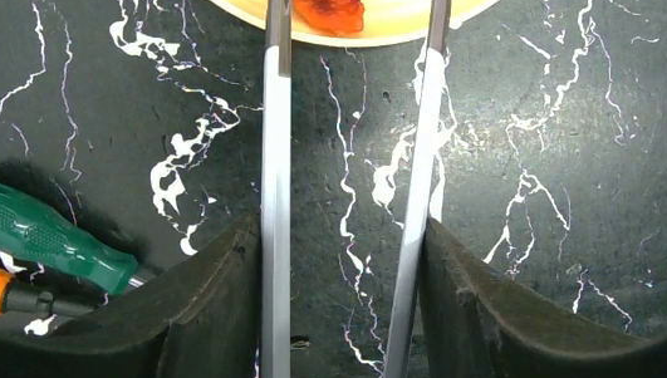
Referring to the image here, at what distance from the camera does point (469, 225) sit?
0.276 metres

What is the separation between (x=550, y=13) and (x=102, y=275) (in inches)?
9.57

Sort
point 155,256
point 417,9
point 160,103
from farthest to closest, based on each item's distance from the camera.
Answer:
point 155,256
point 160,103
point 417,9

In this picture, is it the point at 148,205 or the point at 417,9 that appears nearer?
the point at 417,9

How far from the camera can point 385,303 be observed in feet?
0.950

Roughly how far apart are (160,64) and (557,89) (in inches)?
7.36

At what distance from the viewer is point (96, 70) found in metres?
0.250

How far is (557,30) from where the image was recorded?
24.5cm

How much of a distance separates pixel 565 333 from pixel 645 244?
24.9 centimetres

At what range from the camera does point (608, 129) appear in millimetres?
260

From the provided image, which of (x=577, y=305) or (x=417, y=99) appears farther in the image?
(x=577, y=305)

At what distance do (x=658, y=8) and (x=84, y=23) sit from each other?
10.37 inches

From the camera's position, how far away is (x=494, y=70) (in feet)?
0.823

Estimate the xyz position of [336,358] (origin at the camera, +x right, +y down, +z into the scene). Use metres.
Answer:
(0.002, 0.092, 0.301)

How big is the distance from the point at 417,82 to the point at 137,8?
0.431 feet

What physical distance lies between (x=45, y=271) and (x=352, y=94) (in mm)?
180

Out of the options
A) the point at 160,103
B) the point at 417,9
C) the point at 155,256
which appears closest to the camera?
the point at 417,9

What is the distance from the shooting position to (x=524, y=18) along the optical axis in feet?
0.798

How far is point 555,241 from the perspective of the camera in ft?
0.916

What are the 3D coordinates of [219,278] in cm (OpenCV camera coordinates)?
(-2.0, 1.6, 9.9)

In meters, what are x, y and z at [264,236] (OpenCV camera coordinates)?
(-0.017, 0.012, 0.138)

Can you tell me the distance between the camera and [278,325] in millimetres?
138

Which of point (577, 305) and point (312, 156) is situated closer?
point (312, 156)
